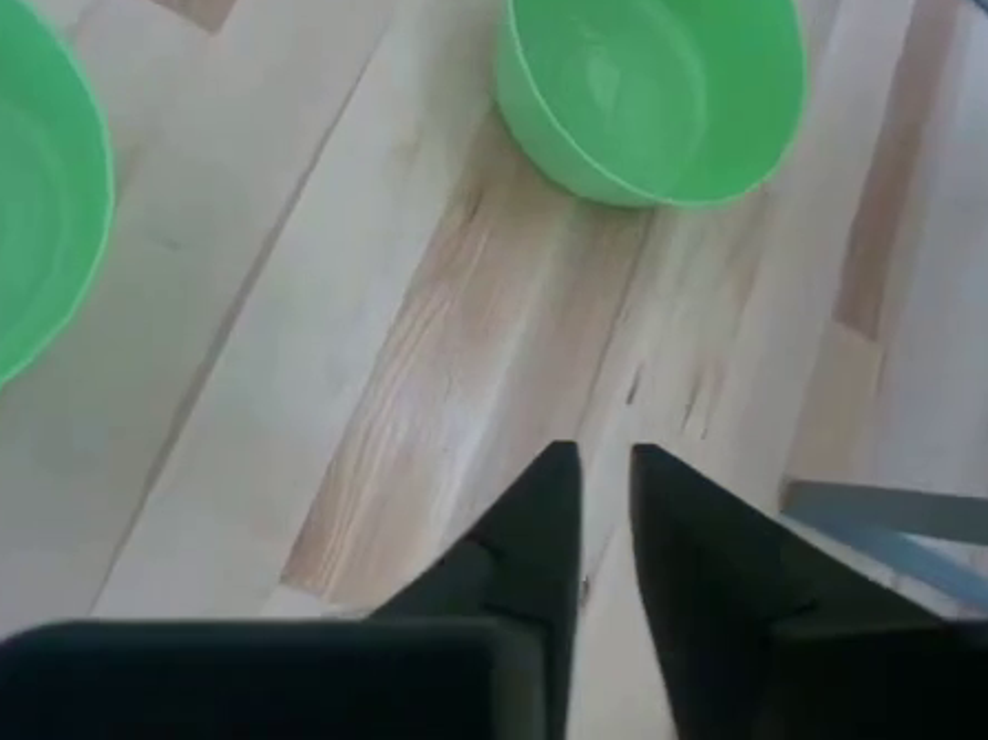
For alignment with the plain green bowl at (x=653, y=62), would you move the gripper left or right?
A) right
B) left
A) right
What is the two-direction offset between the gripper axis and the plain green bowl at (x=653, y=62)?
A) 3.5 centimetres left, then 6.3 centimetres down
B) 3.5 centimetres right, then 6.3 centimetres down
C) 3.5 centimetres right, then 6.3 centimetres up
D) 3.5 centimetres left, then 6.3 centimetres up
C) 3.5 centimetres right, then 6.3 centimetres up
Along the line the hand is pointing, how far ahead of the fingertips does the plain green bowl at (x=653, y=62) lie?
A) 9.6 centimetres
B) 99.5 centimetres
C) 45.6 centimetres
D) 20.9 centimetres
D) 20.9 centimetres
